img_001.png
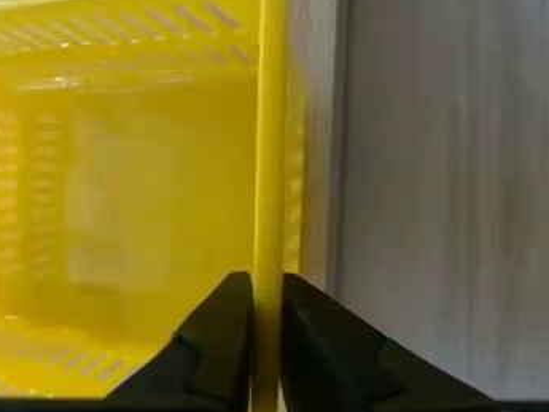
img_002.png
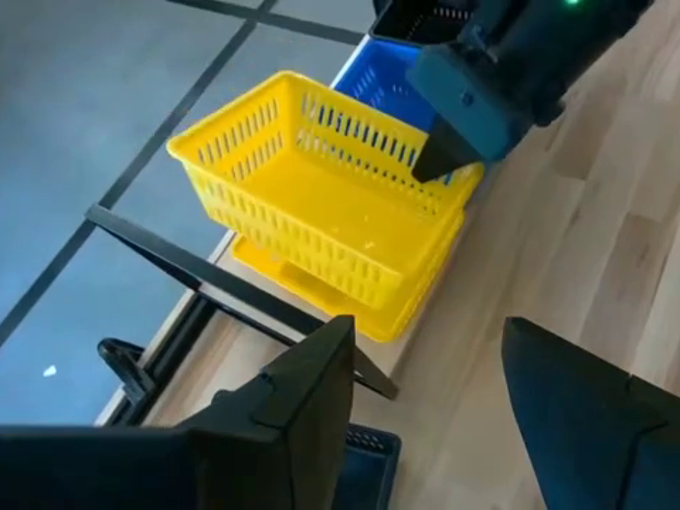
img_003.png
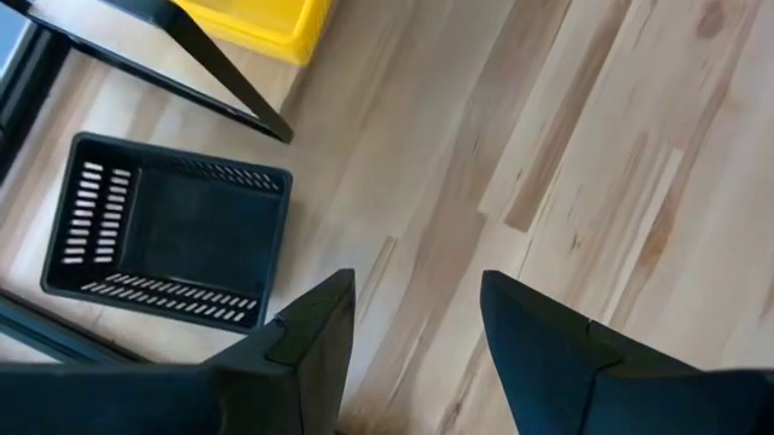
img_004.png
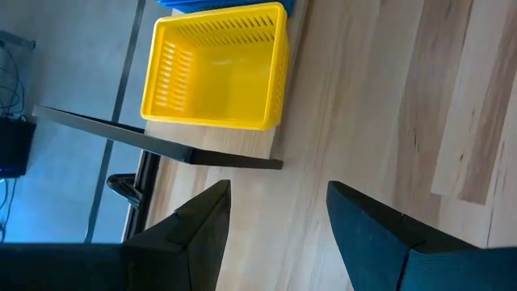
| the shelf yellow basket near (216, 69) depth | 13 in. |
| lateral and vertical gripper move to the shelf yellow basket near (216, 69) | 3 in to the left; 1 in up. |
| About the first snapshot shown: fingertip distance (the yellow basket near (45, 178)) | 5 in. |
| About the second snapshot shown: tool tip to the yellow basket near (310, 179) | 12 in. |
